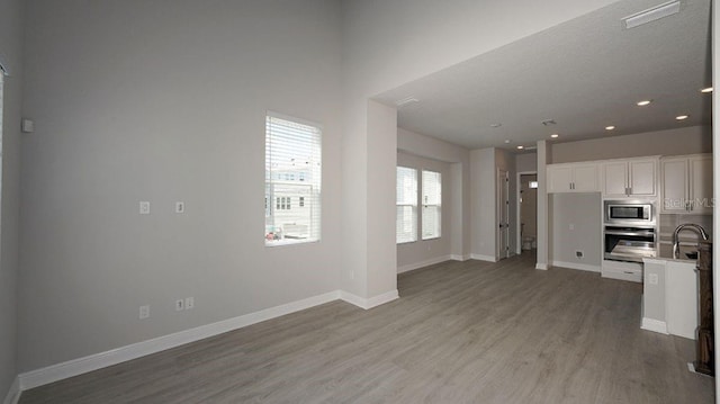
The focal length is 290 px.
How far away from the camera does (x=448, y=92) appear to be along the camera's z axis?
3.80m

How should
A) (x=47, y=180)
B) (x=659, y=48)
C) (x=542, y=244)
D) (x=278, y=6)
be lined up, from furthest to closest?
1. (x=542, y=244)
2. (x=278, y=6)
3. (x=659, y=48)
4. (x=47, y=180)

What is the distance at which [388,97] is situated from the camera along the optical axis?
4012 millimetres

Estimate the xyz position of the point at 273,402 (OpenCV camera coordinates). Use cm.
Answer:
(-64, 148, 213)

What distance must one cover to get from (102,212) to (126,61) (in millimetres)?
1390

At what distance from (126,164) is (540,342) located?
4440 mm

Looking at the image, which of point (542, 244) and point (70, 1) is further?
point (542, 244)

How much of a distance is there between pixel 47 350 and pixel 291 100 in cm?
338

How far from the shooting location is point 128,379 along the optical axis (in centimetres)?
239

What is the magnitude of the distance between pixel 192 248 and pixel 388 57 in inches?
127

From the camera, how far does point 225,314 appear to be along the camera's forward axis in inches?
129

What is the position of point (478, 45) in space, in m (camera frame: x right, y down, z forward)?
(1.15, -1.52, 2.81)

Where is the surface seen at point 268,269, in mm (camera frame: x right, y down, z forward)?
(-1159, 853, 3654)

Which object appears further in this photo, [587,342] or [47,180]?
[587,342]

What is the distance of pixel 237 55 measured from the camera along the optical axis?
3363 millimetres

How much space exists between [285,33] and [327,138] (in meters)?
1.46

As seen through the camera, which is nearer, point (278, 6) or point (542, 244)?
point (278, 6)

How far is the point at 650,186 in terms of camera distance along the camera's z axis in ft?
17.3

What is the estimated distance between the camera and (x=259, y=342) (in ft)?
9.95

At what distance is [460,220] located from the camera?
7.46m

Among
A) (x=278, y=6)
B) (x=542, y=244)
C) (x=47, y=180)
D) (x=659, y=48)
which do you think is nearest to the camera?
(x=47, y=180)

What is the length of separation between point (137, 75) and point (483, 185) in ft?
23.9

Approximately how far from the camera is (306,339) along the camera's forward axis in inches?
123
